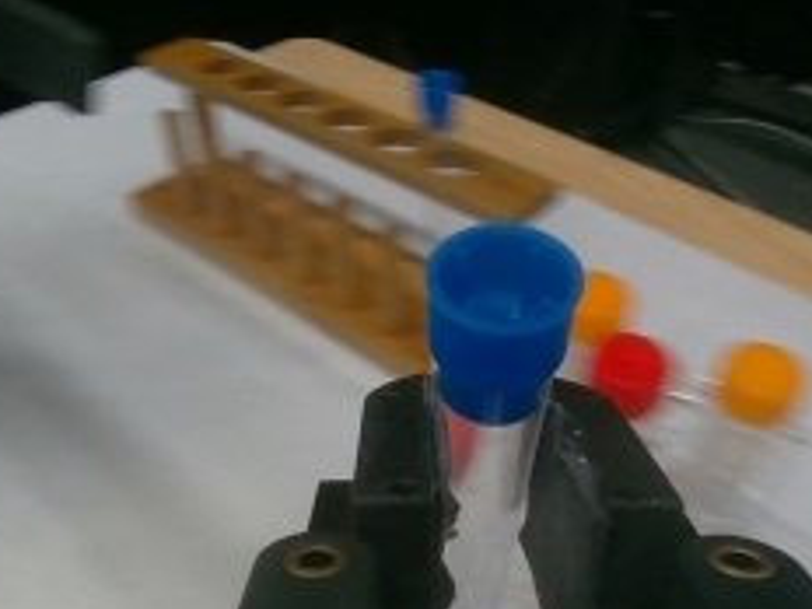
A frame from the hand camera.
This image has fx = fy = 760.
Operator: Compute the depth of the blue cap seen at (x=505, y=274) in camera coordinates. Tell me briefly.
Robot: 6.9 centimeters or so.
